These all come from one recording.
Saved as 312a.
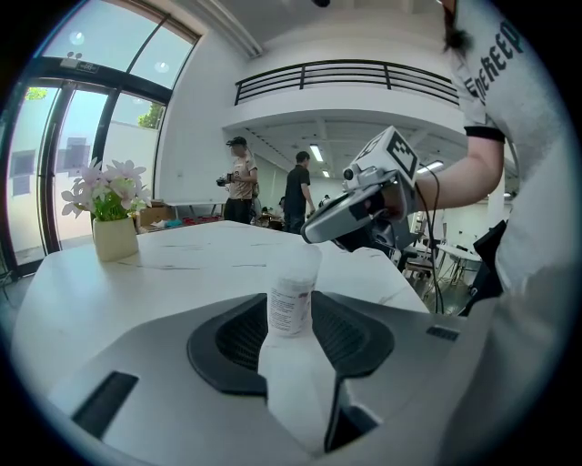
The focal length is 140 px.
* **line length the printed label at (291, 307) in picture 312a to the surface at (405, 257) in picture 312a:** 65.1 cm
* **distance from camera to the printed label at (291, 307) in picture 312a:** 11.2 cm
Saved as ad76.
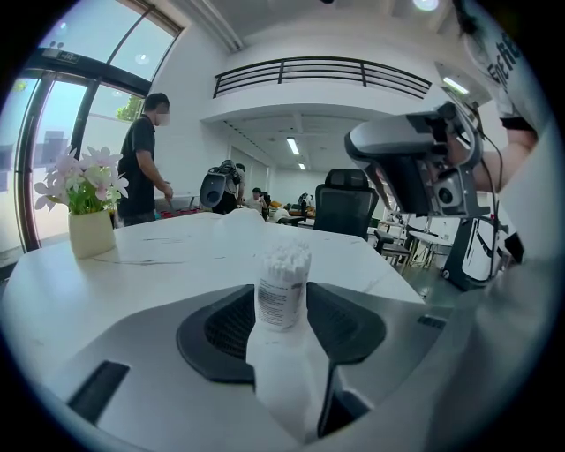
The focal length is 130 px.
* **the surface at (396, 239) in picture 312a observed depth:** 15.3 cm
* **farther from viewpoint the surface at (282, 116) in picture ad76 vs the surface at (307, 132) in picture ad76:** the surface at (307, 132) in picture ad76
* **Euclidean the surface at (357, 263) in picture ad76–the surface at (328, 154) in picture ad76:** 496.3 cm
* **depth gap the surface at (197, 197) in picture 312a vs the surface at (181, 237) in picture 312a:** 189.1 cm
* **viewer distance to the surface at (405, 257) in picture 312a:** 50.0 cm
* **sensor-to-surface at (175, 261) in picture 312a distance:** 22.3 cm
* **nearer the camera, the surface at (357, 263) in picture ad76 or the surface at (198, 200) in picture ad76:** the surface at (357, 263) in picture ad76
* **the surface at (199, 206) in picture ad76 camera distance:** 237.9 cm
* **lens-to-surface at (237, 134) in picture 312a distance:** 271.9 cm
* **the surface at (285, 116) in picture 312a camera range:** 197.0 cm
